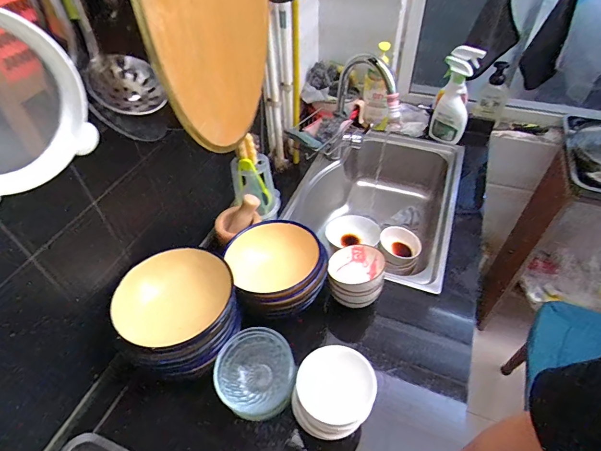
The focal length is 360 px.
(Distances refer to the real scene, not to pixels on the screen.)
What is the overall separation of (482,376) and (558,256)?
56.4cm

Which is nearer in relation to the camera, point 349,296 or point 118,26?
point 118,26

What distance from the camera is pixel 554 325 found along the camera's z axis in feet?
3.656

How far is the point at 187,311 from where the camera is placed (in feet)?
2.035

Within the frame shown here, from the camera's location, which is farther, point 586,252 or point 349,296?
point 586,252

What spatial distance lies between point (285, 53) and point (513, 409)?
1557mm

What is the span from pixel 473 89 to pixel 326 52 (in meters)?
0.543

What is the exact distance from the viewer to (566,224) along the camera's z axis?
1.185m

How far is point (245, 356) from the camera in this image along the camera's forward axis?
0.606 m

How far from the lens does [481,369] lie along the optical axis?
57.91 inches

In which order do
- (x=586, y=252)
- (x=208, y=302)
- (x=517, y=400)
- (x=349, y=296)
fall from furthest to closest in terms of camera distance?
(x=517, y=400) → (x=586, y=252) → (x=349, y=296) → (x=208, y=302)

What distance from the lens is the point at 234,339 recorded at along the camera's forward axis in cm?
60.6

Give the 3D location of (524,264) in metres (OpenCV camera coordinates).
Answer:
(0.834, 0.144, 1.352)

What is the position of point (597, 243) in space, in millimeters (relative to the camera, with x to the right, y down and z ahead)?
(966, 59, 1185)

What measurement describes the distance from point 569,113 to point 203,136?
1252mm

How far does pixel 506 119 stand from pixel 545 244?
45.6cm

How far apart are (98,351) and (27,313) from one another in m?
0.117

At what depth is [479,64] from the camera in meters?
1.045

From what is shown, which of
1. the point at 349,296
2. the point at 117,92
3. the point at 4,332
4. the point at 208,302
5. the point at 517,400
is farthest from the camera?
the point at 517,400

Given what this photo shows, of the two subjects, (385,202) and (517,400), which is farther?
(517,400)

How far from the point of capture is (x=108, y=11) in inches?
15.16

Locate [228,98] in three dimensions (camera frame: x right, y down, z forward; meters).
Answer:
(-0.104, -0.183, 0.525)

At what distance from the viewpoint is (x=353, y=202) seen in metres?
1.297
